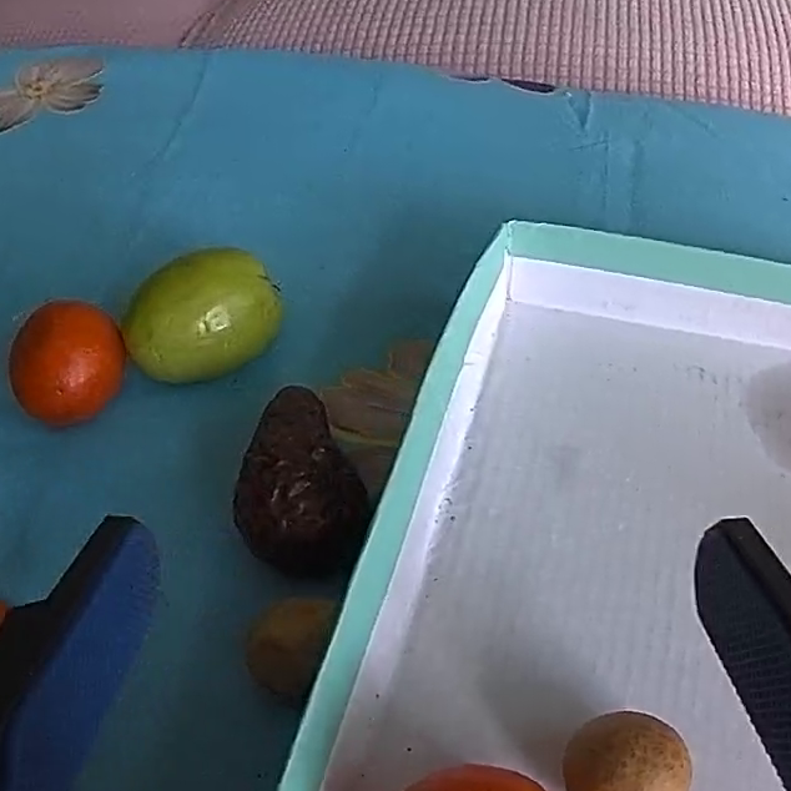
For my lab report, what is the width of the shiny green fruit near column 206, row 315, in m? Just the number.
0.048

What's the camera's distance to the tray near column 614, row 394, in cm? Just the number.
21.9

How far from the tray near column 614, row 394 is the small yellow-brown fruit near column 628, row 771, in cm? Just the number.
11.6

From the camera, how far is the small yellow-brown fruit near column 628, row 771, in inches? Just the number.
4.9

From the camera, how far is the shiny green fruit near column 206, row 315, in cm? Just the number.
21.8

